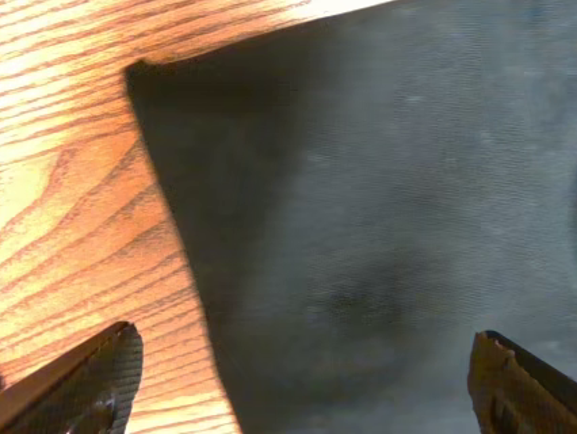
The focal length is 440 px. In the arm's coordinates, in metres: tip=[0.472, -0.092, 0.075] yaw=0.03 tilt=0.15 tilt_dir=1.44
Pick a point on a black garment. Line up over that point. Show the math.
Black garment: at (447, 158)
Going straight down, the gripper lands at: (302, 215)
Error right in the image ≈ 0.055 m
Error up in the image ≈ 0.022 m
Image right, in the arm's axes = (cos(yaw), sin(yaw)) = (cos(0.03), sin(0.03)) = (1.000, 0.030)
Image up, in the arm's axes = (-sin(yaw), cos(yaw)) = (-0.030, 1.000)
Move = error right * image right + error up * image up = 0.055 * (1.000, 0.030) + 0.022 * (-0.030, 1.000) = (0.054, 0.024) m
Goal = tip + move = (0.472, -0.092) + (0.054, 0.024) = (0.526, -0.068) m
Length of the move = sqrt(0.054^2 + 0.024^2) = 0.059 m
Lined up before the move (within 0.02 m)? 0.059 >= 0.02, so no
